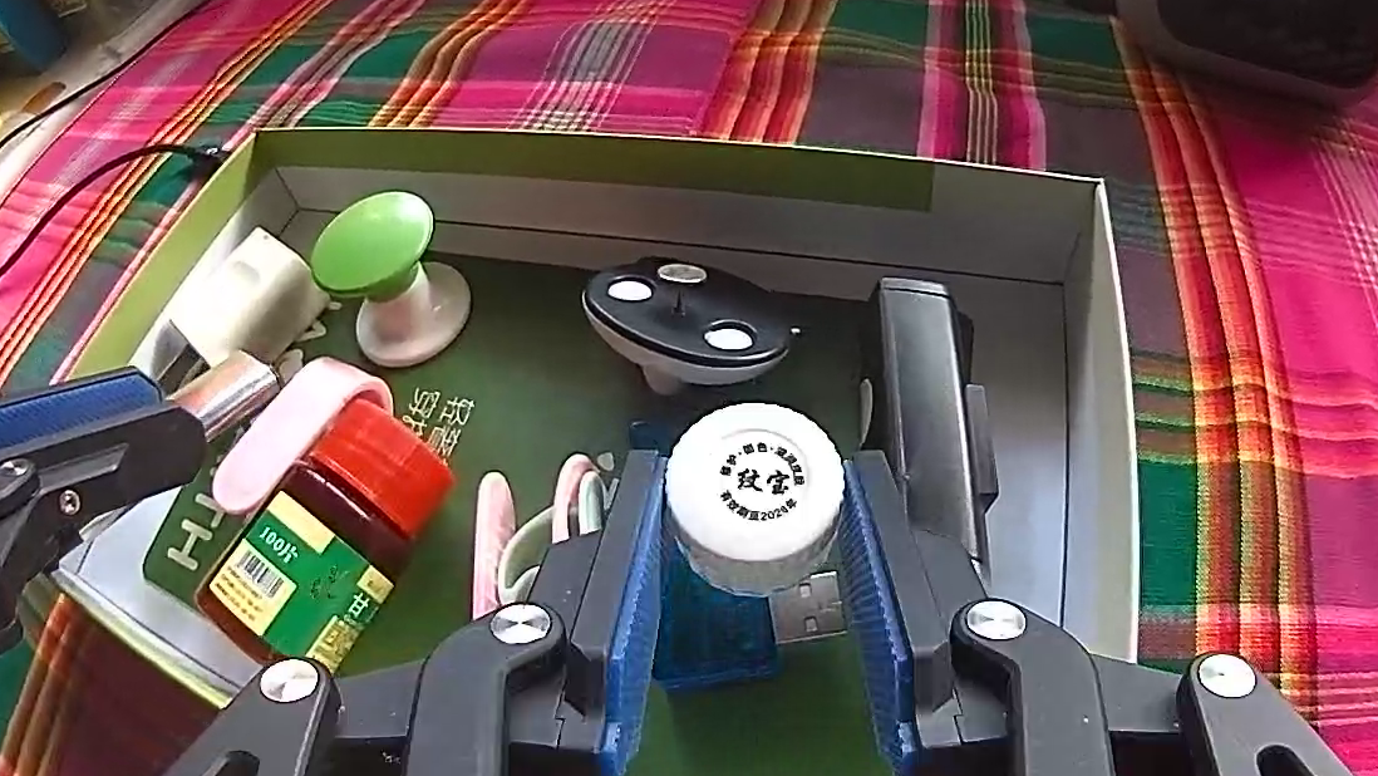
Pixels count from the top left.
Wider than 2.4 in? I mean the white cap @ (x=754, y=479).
no

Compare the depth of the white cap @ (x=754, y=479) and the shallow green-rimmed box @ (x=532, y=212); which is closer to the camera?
the white cap

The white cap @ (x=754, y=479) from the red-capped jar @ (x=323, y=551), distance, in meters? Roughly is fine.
around 0.08 m

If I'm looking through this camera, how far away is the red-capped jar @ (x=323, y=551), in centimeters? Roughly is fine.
around 12 cm

